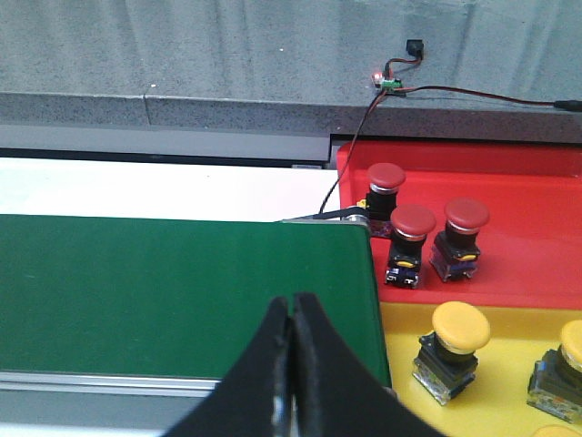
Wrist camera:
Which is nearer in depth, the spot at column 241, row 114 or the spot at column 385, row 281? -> the spot at column 385, row 281
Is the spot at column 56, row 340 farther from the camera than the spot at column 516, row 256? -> nope
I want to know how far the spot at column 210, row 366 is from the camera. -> about 11.3 inches
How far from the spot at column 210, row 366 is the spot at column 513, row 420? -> about 8.9 inches
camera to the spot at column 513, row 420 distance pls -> about 13.0 inches
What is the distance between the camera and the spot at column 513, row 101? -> about 20.2 inches
